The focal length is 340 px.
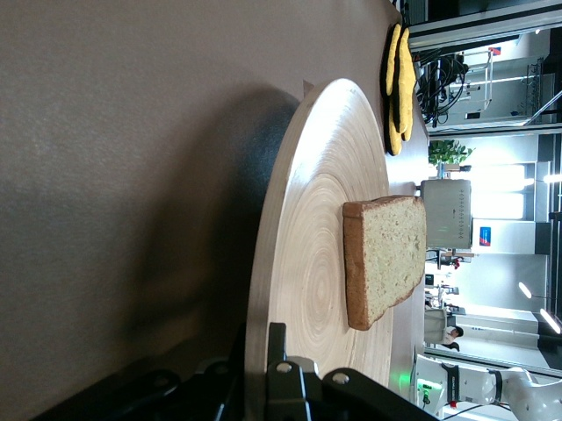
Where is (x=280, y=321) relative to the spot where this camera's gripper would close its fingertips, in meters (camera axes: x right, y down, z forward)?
(0.009, -0.003, 0.024)

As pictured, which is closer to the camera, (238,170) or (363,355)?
(238,170)

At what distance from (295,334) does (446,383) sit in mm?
1198

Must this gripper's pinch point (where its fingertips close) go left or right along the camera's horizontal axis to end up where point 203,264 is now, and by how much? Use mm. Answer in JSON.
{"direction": "left", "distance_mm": 27}

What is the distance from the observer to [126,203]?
0.117 metres

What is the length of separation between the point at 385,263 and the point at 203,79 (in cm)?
24.1

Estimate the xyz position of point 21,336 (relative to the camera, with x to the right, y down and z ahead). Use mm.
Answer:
(-69, 32, 89)

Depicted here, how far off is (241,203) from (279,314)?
6.4cm

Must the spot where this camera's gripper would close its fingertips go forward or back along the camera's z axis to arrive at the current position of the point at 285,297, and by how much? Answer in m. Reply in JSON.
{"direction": "forward", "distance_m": 0.035}

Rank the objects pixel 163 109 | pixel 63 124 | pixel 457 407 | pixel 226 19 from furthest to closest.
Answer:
pixel 457 407 → pixel 226 19 → pixel 163 109 → pixel 63 124

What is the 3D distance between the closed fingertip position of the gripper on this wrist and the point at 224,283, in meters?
0.034

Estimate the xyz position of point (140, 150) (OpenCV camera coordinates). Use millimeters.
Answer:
(-52, -23, 123)

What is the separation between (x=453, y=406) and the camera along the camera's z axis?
1.162 meters

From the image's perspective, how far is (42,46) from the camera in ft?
0.302

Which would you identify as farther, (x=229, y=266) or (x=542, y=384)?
(x=542, y=384)

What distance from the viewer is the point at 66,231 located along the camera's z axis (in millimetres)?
99

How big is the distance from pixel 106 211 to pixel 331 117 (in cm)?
15.4

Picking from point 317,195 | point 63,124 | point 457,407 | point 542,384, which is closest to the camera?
point 63,124

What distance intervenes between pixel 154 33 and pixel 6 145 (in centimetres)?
6.9

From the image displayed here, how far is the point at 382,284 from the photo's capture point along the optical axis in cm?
32.1

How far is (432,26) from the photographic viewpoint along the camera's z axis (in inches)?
26.02

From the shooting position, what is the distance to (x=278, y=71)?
0.727 feet

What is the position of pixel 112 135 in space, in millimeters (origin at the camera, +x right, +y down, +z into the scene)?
(-57, -26, 112)

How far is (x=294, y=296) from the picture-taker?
21.2cm

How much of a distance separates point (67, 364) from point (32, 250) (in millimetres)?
36

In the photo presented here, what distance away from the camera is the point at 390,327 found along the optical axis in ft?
1.200

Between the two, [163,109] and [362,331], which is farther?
[362,331]
